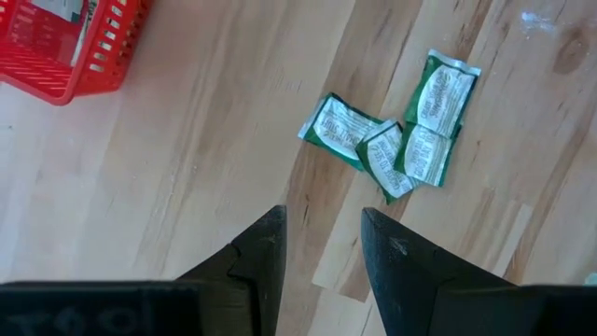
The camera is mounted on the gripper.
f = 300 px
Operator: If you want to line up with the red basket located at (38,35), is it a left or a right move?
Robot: left
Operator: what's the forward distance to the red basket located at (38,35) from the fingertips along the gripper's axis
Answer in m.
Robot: 0.135
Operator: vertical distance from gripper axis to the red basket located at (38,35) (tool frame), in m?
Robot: 0.073 up
